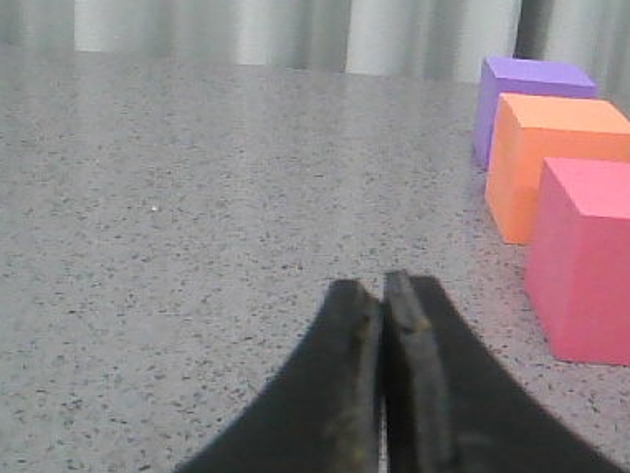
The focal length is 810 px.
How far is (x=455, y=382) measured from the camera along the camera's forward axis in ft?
0.287

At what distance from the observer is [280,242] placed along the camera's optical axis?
386mm

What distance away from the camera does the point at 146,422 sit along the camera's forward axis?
26.6 centimetres

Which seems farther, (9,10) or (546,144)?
(9,10)

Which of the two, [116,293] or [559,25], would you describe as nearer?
[116,293]

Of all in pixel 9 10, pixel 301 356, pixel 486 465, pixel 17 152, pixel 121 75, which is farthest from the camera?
pixel 9 10

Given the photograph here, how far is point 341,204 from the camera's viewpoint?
1.417 ft

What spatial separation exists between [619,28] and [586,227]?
1.667 feet

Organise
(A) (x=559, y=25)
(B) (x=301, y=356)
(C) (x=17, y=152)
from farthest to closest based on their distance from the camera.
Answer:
1. (A) (x=559, y=25)
2. (C) (x=17, y=152)
3. (B) (x=301, y=356)

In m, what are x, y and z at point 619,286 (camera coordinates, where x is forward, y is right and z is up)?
(0.293, 0.111, -0.019)

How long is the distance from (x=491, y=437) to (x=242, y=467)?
2.3 cm

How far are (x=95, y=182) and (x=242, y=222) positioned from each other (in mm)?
89

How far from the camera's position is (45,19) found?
0.746 meters

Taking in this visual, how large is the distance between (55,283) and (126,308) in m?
0.036

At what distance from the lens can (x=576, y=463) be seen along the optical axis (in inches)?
2.83

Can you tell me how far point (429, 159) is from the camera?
0.507 metres

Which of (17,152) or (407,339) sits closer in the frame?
(407,339)

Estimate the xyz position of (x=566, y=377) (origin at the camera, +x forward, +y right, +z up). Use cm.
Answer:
(29.8, 9.2, -5.1)

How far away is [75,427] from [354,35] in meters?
0.505

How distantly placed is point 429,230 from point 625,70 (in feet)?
1.406

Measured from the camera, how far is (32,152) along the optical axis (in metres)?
0.472

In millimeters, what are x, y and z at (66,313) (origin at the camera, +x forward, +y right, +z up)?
(321, -93, -28)

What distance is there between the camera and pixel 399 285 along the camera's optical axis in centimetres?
12.0
